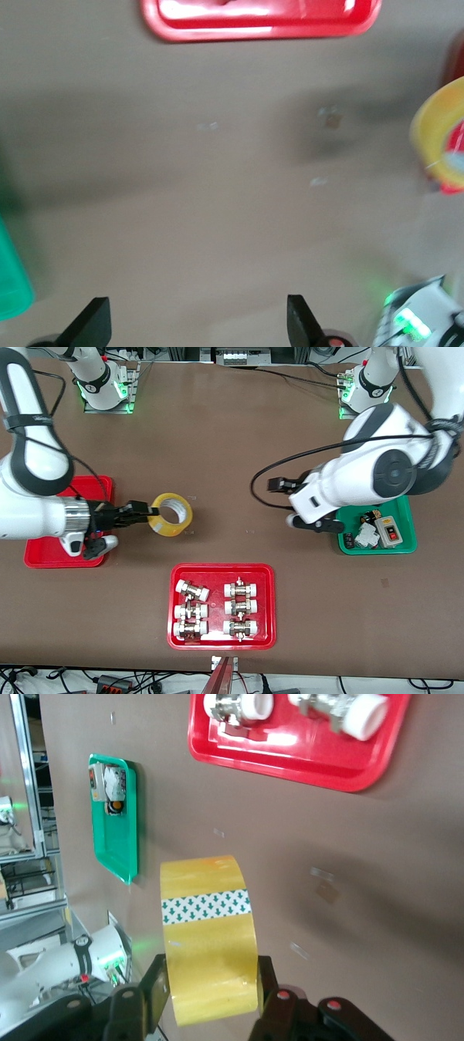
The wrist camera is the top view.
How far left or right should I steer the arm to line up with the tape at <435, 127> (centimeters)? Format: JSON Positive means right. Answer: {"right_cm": 26.5}
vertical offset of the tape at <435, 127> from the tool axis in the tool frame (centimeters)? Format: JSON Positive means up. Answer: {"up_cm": 11.7}
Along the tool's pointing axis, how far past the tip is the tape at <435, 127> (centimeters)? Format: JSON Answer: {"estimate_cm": 19.8}
